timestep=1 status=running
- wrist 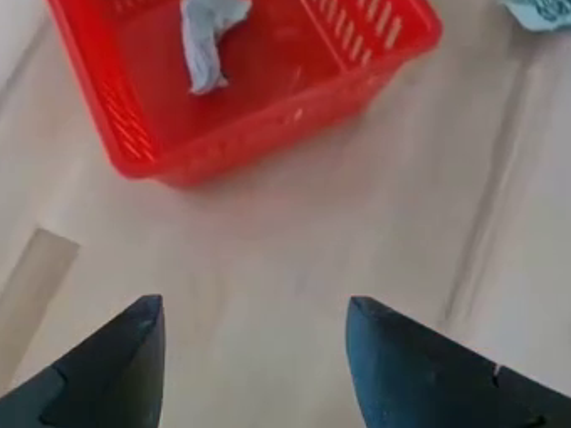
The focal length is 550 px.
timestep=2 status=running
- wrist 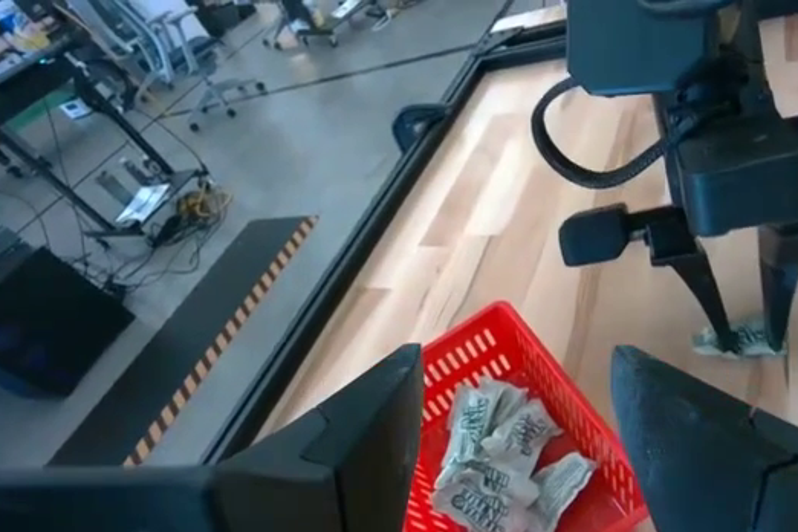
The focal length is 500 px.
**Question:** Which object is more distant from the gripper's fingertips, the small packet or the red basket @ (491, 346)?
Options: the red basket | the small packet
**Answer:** the red basket

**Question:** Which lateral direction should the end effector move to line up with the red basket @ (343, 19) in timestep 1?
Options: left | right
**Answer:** right

